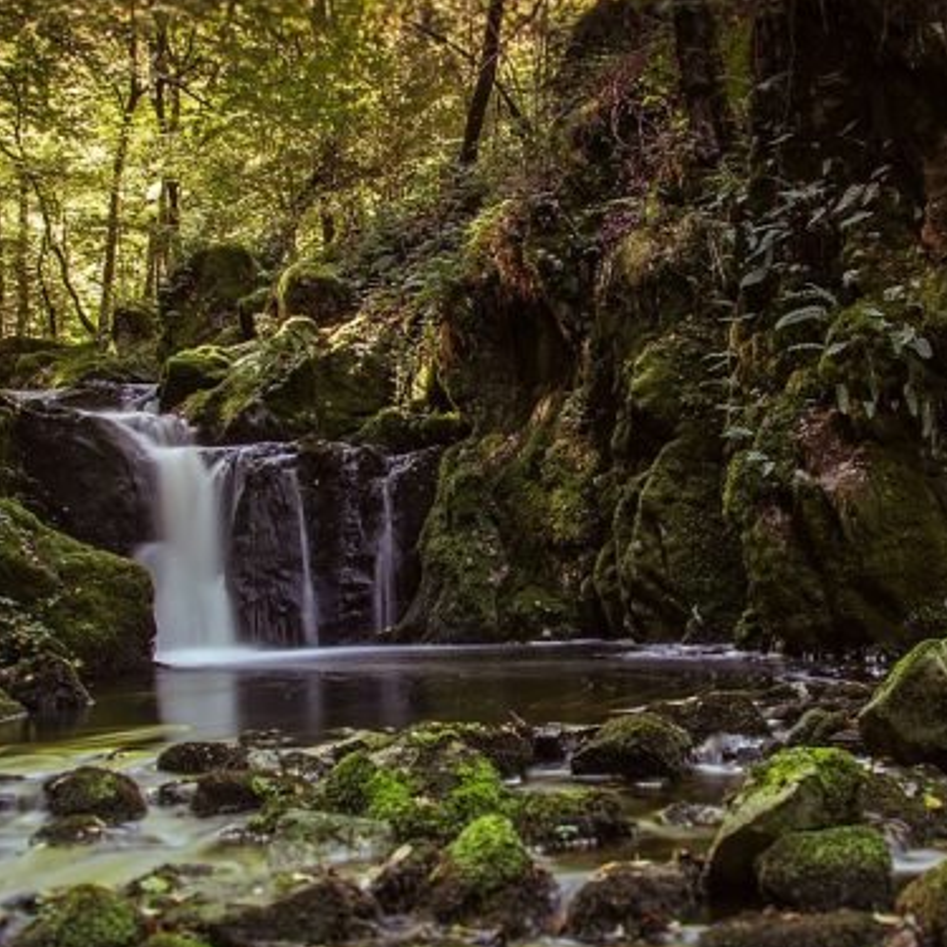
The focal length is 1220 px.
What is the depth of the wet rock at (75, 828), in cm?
587.1
